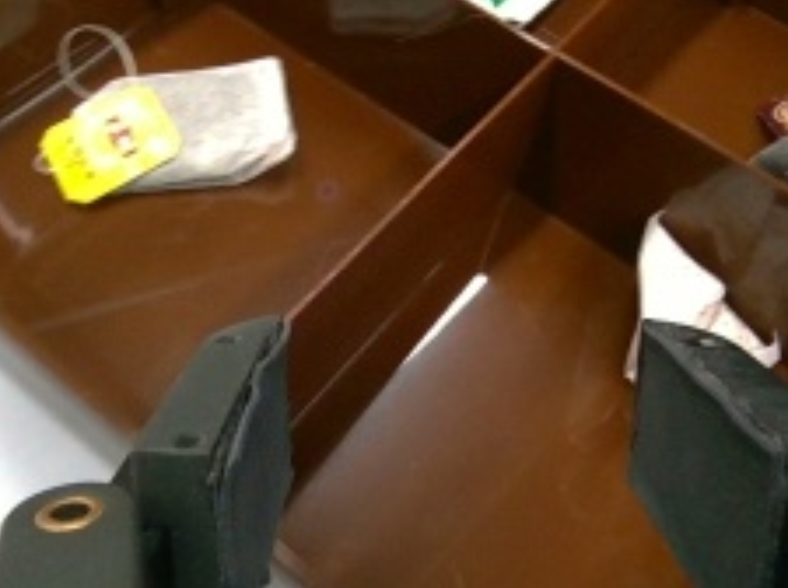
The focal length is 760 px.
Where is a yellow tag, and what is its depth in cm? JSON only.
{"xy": [113, 138], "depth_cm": 20.2}
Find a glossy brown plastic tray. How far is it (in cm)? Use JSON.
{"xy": [502, 141], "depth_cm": 17.6}
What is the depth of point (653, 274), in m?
0.18
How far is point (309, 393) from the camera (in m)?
0.17
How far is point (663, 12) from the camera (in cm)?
23.3
